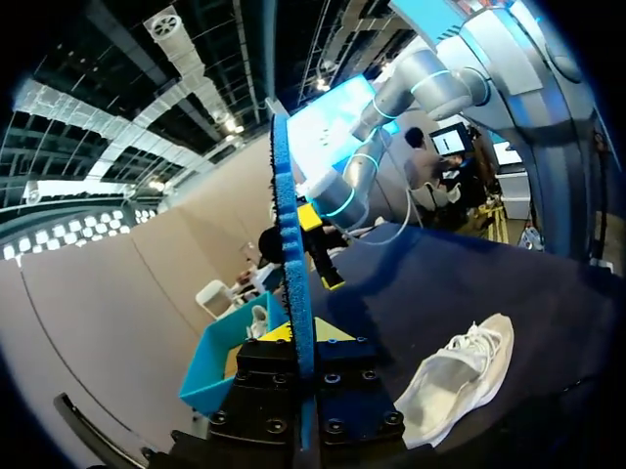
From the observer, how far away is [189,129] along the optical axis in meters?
4.672

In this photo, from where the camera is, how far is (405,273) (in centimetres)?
59.6

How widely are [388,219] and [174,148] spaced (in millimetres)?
5673

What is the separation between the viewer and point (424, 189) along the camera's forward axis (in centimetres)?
179.4

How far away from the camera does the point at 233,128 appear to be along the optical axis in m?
5.660

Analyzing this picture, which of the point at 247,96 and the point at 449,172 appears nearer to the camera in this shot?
the point at 449,172

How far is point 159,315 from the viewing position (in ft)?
5.285

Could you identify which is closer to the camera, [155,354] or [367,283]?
[367,283]

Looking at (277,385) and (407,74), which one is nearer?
(277,385)

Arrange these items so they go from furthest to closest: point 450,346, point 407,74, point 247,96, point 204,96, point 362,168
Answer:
point 247,96
point 204,96
point 362,168
point 407,74
point 450,346

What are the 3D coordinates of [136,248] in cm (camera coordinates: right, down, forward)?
(-188.7, 9.8, 165.3)

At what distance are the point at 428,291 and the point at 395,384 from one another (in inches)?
10.34

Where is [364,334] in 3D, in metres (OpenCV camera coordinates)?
(0.134, 0.238, 0.468)

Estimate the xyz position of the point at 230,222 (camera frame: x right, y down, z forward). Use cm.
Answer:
(-98.3, -21.2, 239.6)

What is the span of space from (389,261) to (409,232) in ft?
0.676

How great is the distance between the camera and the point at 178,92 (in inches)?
112.53

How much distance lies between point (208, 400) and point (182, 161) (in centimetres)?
684.9

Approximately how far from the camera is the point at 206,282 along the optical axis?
95.38 inches

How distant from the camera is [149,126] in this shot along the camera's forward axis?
3.205 m

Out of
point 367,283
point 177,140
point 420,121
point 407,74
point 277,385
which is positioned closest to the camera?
point 277,385

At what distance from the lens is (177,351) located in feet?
5.168

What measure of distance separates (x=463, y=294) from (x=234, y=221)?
2.418 meters

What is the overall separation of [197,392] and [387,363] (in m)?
0.429
